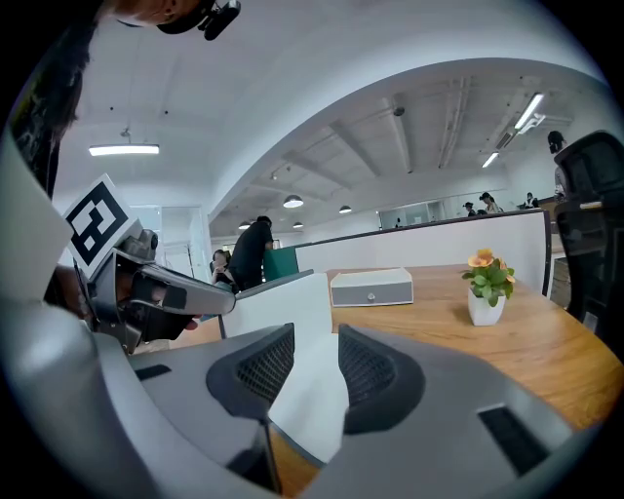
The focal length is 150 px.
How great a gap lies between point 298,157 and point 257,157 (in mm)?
2401

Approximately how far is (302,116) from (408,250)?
1.570 metres

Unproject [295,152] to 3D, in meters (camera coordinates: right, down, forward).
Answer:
(-0.527, -2.615, 3.435)

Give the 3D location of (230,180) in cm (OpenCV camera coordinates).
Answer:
(-150.7, -125.5, 224.5)

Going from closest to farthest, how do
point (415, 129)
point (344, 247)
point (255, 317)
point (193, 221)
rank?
point (255, 317), point (344, 247), point (415, 129), point (193, 221)

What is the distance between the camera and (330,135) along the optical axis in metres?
3.007

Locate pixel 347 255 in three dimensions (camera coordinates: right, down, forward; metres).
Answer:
(0.227, 0.030, 1.043)

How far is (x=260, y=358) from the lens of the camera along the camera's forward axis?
0.067m

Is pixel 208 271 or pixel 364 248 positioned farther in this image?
pixel 208 271

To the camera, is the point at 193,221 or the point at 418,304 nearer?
the point at 418,304

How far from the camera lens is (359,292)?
0.427 metres

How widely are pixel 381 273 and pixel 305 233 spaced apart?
5.029 metres

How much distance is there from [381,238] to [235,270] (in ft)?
4.704

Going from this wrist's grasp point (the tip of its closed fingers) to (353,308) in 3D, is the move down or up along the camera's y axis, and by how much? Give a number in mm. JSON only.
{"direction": "down", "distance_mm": 121}

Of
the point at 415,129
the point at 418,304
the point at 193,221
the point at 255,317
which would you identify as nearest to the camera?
the point at 255,317

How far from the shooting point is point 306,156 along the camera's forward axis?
365.9cm

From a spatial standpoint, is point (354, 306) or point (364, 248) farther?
point (364, 248)

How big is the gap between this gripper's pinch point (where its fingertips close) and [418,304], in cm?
40.7

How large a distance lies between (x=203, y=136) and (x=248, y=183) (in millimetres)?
1720

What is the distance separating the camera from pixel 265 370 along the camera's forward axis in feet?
0.229

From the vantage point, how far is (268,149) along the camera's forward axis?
5.022 ft

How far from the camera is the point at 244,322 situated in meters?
0.157

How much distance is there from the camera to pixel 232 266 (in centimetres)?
148.8

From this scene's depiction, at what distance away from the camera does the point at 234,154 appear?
210.0 centimetres

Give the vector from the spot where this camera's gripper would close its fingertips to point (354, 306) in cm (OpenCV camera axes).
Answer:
(12.7, 11.8, 33.0)

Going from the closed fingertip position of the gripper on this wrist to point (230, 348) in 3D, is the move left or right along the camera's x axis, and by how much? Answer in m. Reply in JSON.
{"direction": "left", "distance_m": 0.036}

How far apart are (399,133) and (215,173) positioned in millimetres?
4474
